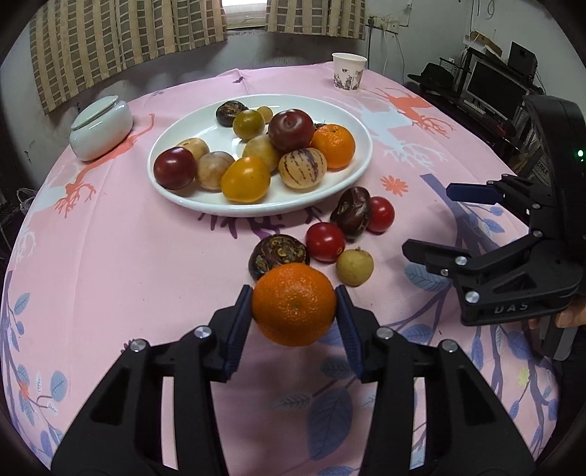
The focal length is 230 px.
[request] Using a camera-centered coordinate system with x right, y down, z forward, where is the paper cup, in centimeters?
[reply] [11.0, -32.7, 34.7]
